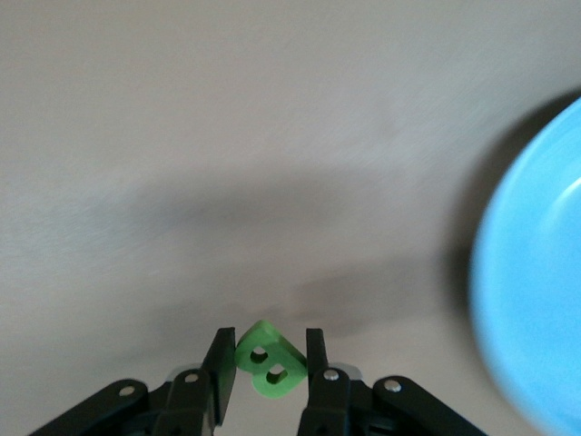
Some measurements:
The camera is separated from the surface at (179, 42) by 188 millimeters.
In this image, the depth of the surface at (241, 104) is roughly 190 millimeters.
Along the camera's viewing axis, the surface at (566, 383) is 184 millimeters out.
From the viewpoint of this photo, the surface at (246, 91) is 189 millimeters away.
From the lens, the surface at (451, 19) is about 176 millimeters away.
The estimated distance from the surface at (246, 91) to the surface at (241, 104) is 8 millimeters.
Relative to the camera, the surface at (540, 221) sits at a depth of 178 millimeters.
